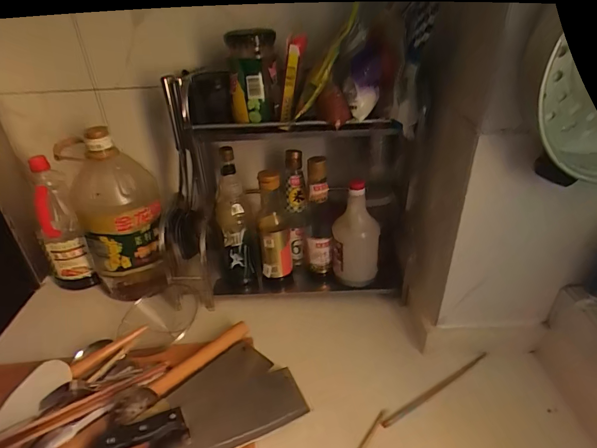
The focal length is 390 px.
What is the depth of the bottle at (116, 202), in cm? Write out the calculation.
Edge pixels: (89, 127), (151, 294)
Physical size ≈ 34.5 cm
Size in pixels = √((151 - 89)² + (294 - 127)²) = 178 px
Distance = focal length · physical size / size in pixels = 390 · 34.5 / 178 = 75.6 cm
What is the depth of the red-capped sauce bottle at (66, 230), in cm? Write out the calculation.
Edge pixels: (34, 155), (78, 289)
Physical size ≈ 28.1 cm
Size in pixels = √((78 - 34)² + (289 - 155)²) = 141 px
Distance = focal length · physical size / size in pixels = 390 · 28.1 / 141 = 77.7 cm
